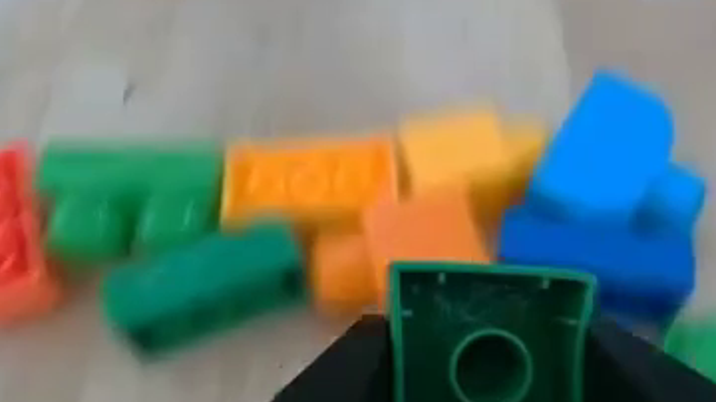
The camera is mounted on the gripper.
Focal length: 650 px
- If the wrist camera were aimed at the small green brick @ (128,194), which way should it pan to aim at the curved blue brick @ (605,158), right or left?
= right
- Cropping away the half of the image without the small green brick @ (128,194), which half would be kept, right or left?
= left
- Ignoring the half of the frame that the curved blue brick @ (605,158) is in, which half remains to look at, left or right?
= left
